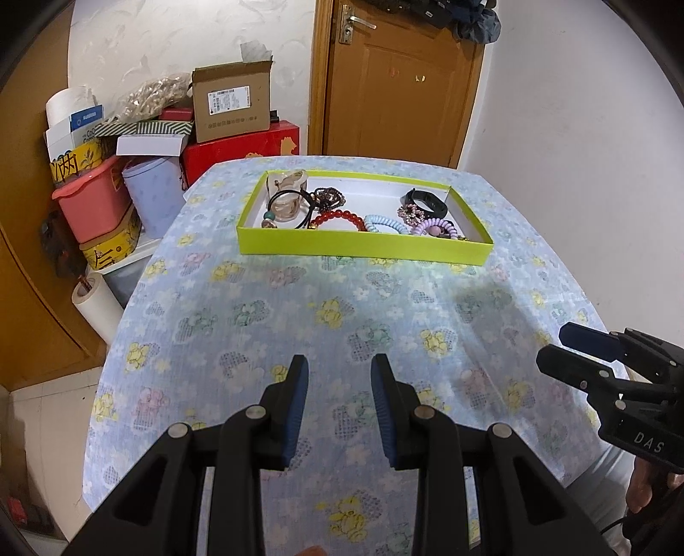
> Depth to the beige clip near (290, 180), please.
around 31.2 centimeters
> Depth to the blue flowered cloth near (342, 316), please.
around 21.6 centimeters
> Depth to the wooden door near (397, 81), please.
around 83.3 centimeters
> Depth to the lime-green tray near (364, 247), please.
around 25.7 centimeters
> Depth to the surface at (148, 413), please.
around 13.9 centimeters
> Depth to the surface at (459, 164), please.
around 133.8 centimeters
